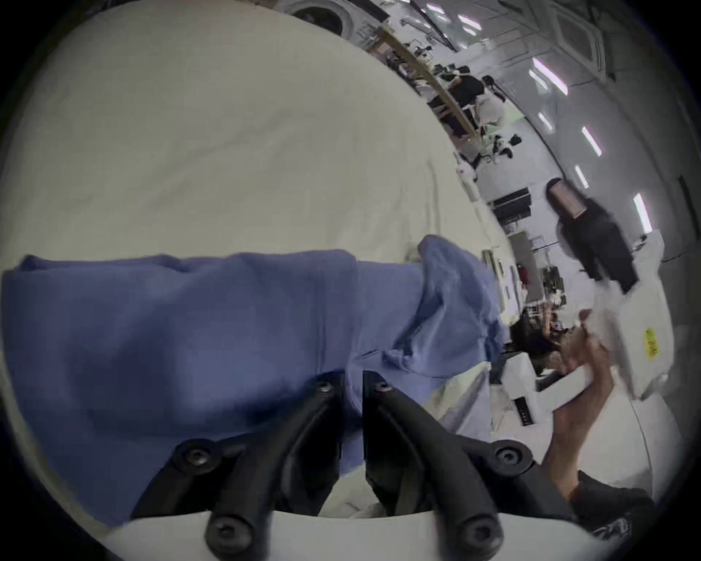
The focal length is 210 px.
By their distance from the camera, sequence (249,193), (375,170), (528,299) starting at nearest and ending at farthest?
(249,193), (375,170), (528,299)

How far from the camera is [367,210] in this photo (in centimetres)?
17.9

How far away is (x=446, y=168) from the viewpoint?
427 millimetres

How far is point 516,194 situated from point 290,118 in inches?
221.66

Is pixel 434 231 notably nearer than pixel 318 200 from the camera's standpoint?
No

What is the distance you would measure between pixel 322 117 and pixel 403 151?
154 millimetres

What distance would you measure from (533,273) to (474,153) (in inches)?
95.82

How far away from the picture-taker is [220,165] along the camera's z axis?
0.100 metres

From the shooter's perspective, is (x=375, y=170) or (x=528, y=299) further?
(x=528, y=299)

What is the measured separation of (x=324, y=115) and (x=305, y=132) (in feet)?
0.162

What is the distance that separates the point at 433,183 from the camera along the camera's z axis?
318mm

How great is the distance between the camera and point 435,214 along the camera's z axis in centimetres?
27.7

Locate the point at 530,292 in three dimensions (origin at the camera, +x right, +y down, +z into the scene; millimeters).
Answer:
(2716, 172, 2380)

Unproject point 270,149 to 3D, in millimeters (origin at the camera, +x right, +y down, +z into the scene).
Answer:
(-59, -96, 125)

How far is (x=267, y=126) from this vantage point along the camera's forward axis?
12.5 cm

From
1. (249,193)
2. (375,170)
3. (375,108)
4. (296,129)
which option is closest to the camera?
(249,193)

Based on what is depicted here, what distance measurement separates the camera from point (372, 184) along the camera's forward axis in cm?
19.3

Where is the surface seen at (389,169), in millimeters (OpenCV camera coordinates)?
(46, -133, 223)

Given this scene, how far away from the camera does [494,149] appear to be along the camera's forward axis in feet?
8.208

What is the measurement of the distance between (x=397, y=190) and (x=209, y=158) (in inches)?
7.64

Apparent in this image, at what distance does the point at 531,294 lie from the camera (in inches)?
93.40

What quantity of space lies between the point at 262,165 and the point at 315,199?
4.6cm

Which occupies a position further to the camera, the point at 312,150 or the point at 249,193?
the point at 312,150
